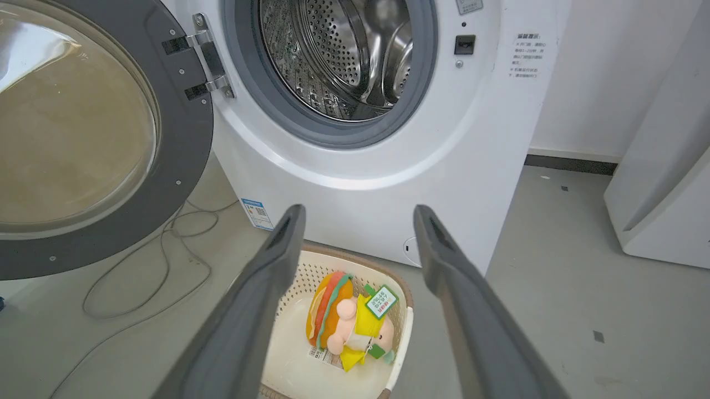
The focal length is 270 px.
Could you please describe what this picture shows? A gripper's two dark fingers are held over a pale basket of colourful soft-looking items, in front of a white front-loading washing machine with its round door open.
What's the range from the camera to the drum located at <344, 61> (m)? 0.773 m.
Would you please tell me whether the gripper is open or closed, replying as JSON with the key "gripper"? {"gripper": "open"}
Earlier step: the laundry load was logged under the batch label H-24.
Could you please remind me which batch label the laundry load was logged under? Batch label H-24
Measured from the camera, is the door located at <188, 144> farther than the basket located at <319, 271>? No.
